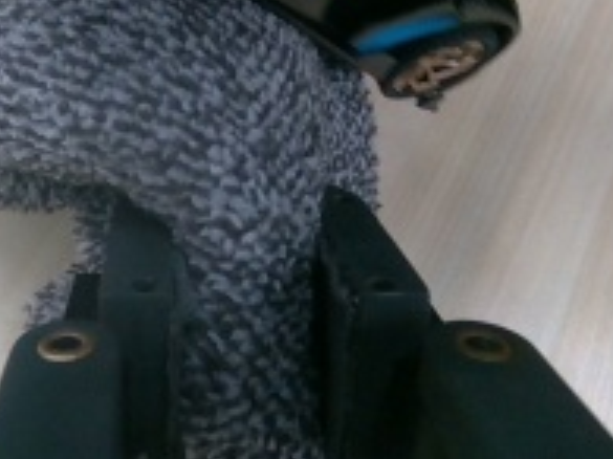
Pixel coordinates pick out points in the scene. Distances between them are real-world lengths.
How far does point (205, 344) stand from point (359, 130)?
47mm

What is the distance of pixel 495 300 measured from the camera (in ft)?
0.65

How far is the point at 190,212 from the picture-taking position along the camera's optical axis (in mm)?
84

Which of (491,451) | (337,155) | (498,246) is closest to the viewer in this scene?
(491,451)

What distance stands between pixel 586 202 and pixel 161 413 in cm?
18.0

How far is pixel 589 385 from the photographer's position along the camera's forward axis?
7.90 inches

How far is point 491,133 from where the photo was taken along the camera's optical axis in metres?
0.22

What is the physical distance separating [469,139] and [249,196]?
0.460 feet

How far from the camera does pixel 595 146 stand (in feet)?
0.76

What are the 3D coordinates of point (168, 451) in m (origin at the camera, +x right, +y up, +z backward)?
(-0.016, -0.025, -0.076)

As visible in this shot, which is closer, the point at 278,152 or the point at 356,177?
the point at 278,152

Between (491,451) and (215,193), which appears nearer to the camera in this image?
(491,451)

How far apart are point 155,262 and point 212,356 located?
0.045 feet

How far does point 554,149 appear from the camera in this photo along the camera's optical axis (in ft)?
0.74

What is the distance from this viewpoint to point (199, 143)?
0.08 metres

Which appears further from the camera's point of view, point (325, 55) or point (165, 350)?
point (325, 55)

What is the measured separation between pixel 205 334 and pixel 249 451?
0.049ft

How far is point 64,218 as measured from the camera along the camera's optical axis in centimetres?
15.2

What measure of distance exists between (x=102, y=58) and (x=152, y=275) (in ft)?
0.09

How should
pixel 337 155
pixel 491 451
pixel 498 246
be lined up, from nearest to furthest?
pixel 491 451 → pixel 337 155 → pixel 498 246

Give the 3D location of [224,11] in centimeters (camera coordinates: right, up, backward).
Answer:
(-1.0, 2.8, -8.5)

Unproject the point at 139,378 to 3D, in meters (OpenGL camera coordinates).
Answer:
(-0.018, -0.016, -0.074)

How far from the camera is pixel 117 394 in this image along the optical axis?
2.45 inches
